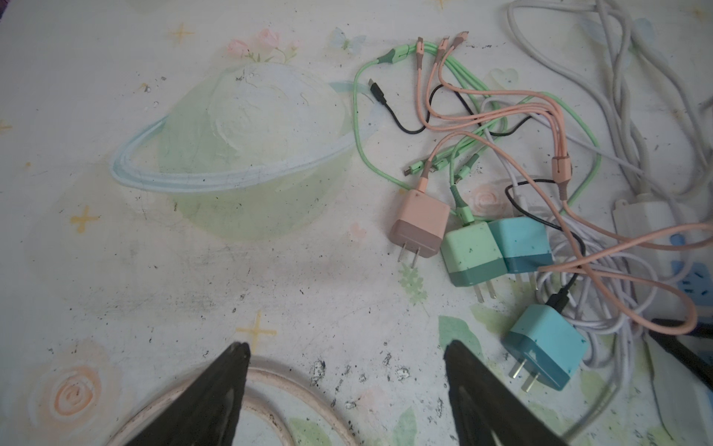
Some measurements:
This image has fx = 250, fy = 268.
Suppose the power strip is pushed on its left side, camera view. Does it slide toward the teal charger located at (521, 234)?
no

Which way should I slide the picture under the crop box to centre the power strip, right or left?
left

If the teal charger were nudged toward the picture's centre line, which way would it travel, right or left?
left

